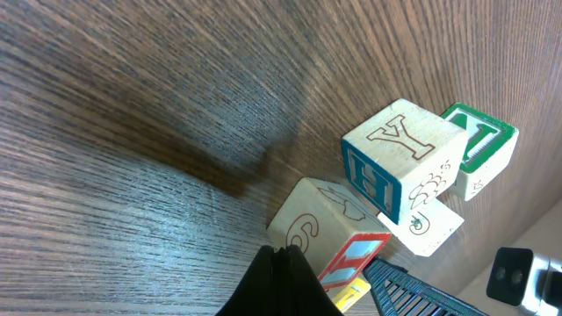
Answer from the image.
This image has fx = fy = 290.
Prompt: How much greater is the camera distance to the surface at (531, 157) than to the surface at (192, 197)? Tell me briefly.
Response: 20.3 cm behind.

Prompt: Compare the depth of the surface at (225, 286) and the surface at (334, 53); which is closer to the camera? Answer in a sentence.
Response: The surface at (334, 53) is nearer the lens.

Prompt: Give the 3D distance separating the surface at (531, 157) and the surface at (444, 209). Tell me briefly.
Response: Roughly 22.4 cm in a straight line.

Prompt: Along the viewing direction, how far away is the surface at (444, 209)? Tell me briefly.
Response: Roughly 14.9 cm from the viewpoint.

